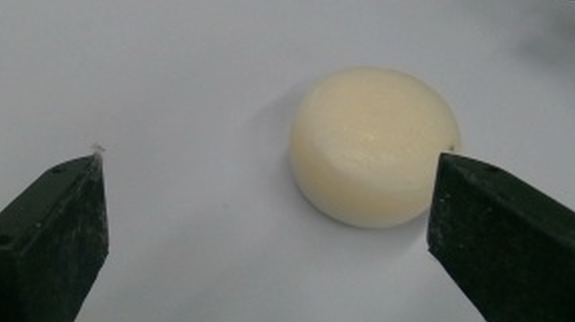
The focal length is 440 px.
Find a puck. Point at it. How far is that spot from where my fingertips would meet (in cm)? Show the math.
Where the fingertips would meet: pixel (260, 184), depth ≈ 11.4 cm
Puck: pixel (376, 145), depth ≈ 16.2 cm
Ahead = object depth - fingertip depth = 16.2 - 11.4 = 4.8 cm
Right of the fingertips ≈ 4.8 cm
Down from the fingertips ≈ -1.1 cm
Straight-line distance = sqrt(ahead^2 + right^2 + down^2) = sqrt(4.8^2 + 4.8^2 + (-1.1)^2) = 6.9 cm
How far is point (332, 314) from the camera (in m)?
0.163
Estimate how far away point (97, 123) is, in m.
0.209
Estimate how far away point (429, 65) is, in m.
0.236
